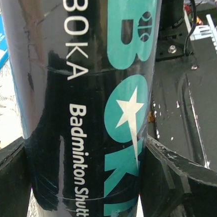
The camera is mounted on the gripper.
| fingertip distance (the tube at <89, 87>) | 0.081 m |
